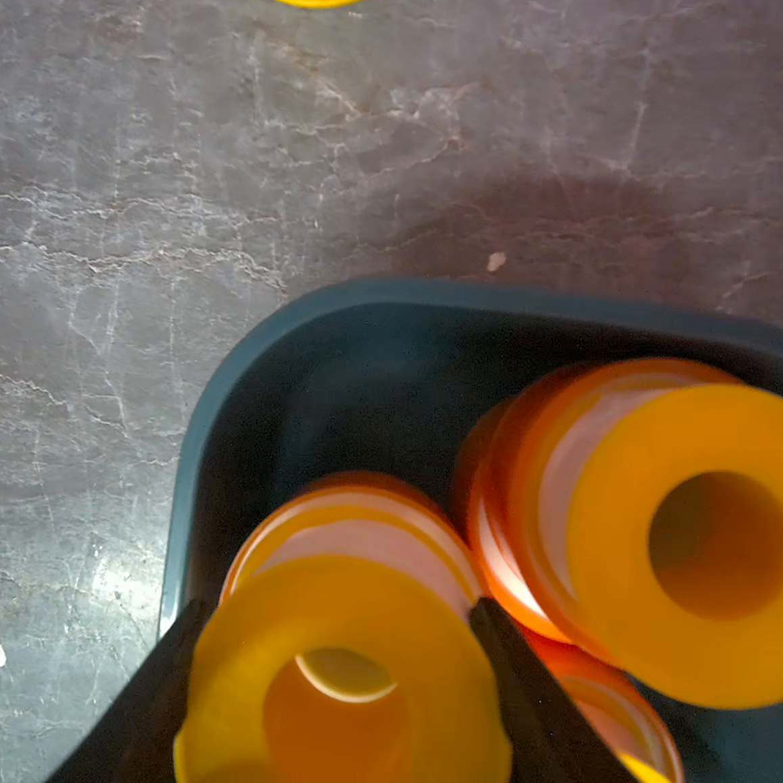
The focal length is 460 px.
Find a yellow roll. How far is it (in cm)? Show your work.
Pixel: (262, 727)
Opposite edges: (192, 669), (491, 669)
Apparent span = 491 − 192 = 299 px
Physical span ≈ 5.2 cm
Distance from the camera = focal length × physical span / apparent span = 460 × 5.2 / 299 = 8.0 cm
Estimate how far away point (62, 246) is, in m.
0.176
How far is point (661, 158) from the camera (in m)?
0.159
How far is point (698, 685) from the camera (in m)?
0.089
